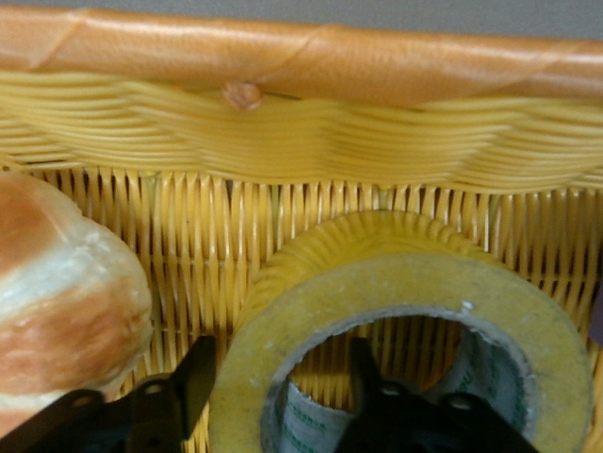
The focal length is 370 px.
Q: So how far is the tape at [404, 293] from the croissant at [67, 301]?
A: 9.2 centimeters
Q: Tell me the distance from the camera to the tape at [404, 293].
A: 9.4 centimeters
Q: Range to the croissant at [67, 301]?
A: 10.1 centimeters
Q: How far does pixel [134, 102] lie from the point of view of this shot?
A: 8.6 centimeters
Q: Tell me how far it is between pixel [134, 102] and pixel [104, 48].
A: 1.7 centimeters
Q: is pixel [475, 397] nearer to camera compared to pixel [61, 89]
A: no
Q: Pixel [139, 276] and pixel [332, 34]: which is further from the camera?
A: pixel [139, 276]
